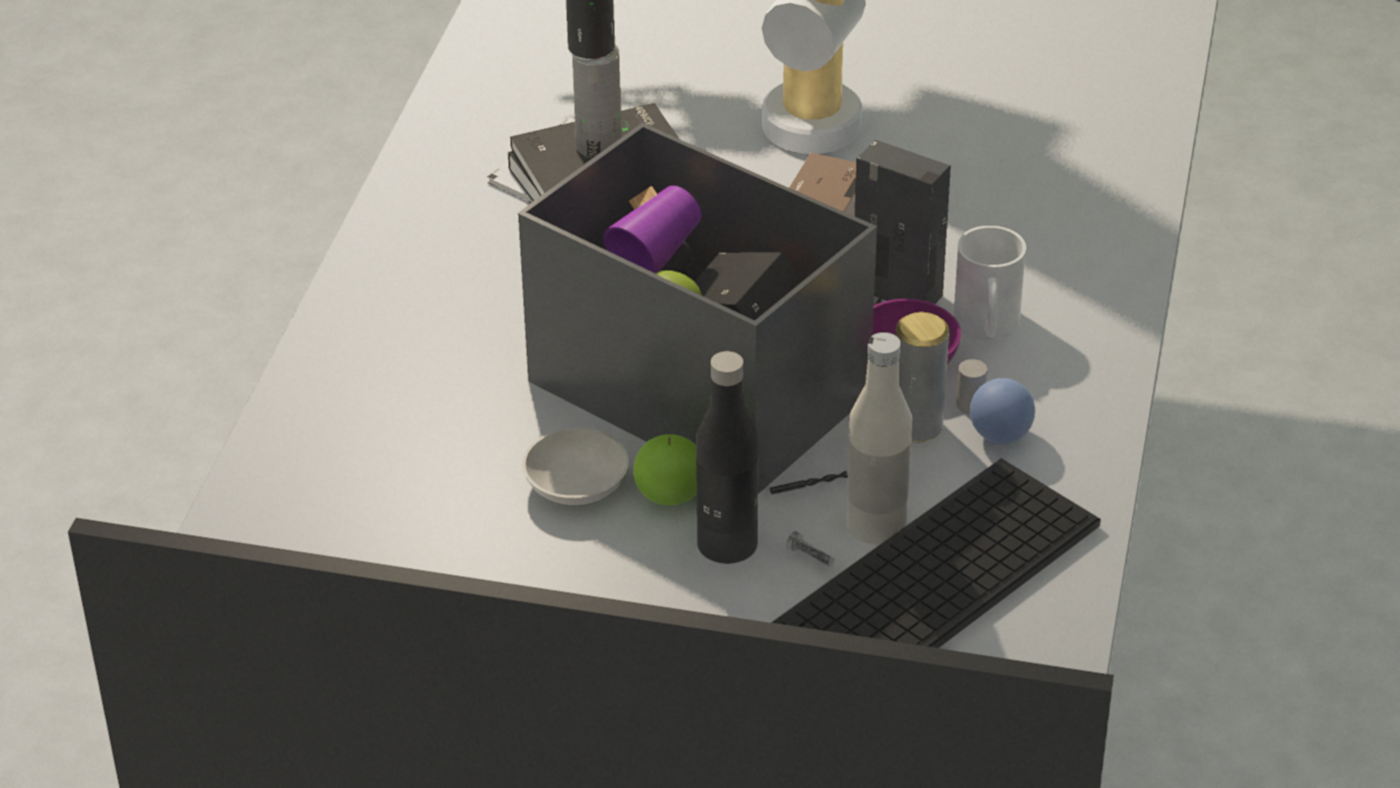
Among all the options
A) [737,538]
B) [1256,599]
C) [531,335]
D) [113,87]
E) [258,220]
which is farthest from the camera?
[113,87]

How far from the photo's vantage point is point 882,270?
122.83 inches

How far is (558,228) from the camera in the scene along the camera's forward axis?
2881mm

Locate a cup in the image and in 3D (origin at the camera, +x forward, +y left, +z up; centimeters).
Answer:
(654, 229), at (289.3, 4.6, 16.5)

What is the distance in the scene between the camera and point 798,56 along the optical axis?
328.0cm

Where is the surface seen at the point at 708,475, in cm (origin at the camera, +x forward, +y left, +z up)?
(276.0, -0.8, -7.8)

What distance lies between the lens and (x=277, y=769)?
9.069 feet

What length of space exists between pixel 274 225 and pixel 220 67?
490 mm

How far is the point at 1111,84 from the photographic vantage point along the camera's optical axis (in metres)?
3.462

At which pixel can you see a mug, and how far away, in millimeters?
(989, 282), 3028 millimeters

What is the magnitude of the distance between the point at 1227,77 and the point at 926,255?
2.113 m

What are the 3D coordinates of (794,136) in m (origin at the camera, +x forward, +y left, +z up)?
(3.339, -0.109, 0.298)

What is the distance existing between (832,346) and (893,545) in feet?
0.725

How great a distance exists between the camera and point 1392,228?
15.394 ft

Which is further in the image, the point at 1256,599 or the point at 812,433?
the point at 1256,599

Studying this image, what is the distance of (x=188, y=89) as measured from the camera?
503.0 cm

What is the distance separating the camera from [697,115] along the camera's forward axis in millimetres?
3419

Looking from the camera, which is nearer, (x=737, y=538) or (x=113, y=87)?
(x=737, y=538)

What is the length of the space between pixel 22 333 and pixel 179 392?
30.3 centimetres
